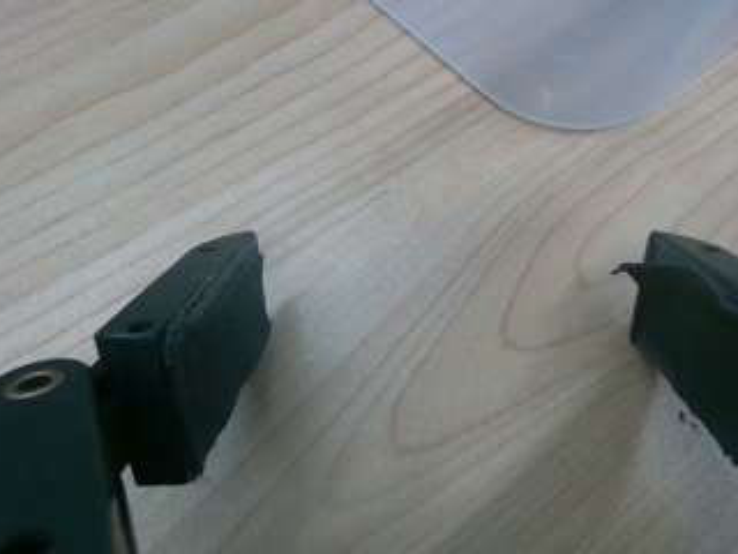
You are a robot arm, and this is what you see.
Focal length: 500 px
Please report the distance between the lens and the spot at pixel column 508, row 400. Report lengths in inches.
3.8

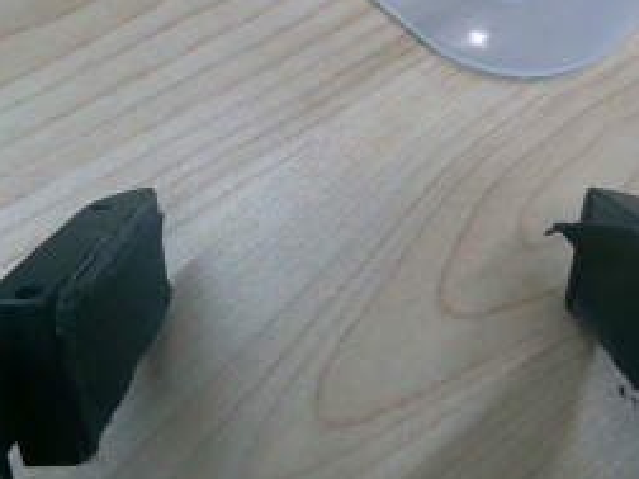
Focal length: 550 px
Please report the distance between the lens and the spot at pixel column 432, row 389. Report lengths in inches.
3.9

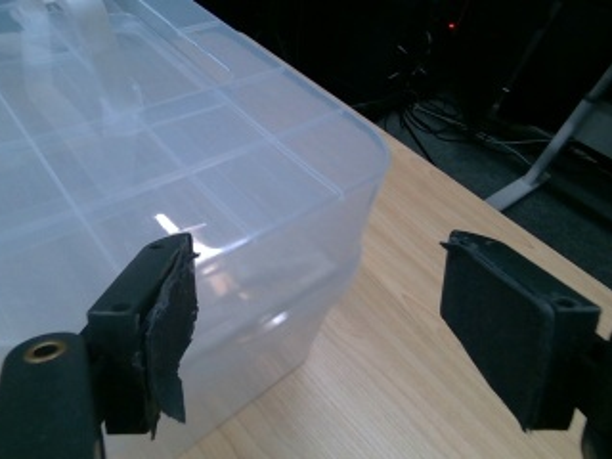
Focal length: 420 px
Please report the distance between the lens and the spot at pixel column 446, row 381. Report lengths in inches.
12.4

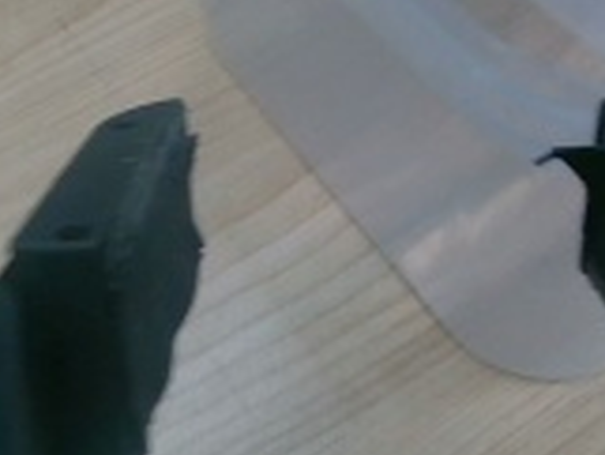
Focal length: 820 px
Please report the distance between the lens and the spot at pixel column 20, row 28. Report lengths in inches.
11.0

